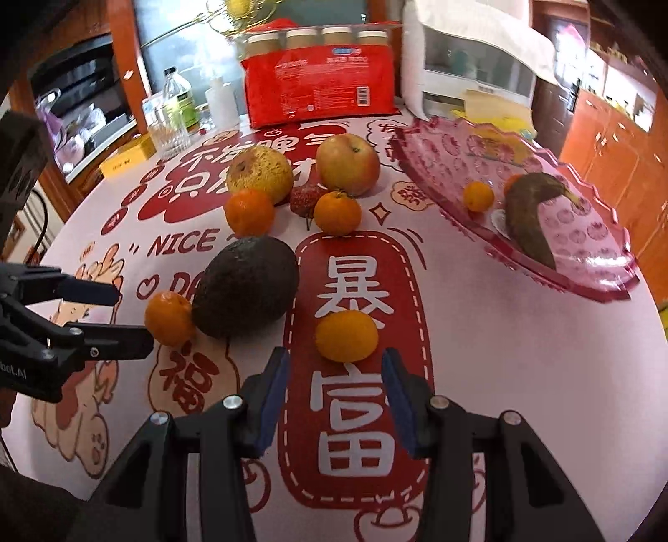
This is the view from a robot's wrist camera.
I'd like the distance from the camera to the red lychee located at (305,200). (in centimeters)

21.8

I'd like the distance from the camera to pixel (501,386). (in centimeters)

13.6

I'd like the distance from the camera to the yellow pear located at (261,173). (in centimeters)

21.1

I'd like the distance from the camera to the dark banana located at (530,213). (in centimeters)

15.8

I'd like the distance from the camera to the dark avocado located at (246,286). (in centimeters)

13.9

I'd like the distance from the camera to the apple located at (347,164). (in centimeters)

21.6

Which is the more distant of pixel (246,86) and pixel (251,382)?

pixel (246,86)

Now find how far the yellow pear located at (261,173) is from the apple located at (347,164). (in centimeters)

8.0

